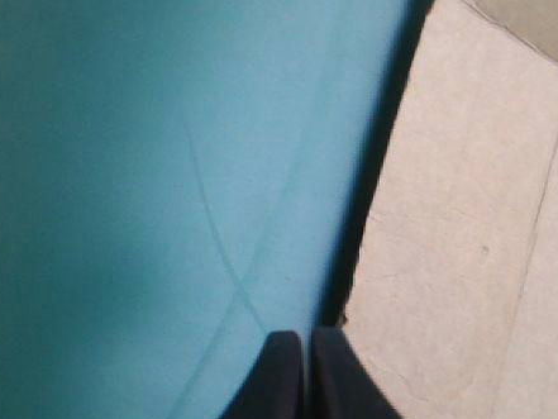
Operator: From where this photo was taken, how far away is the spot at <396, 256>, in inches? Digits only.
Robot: 11.5
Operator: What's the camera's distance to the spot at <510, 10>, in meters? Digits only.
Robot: 0.312
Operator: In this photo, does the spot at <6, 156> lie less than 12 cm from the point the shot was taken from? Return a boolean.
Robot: false
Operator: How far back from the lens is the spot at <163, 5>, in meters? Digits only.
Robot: 0.265
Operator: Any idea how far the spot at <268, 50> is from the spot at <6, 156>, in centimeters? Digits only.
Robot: 11.6
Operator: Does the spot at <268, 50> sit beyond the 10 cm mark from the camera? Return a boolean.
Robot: true
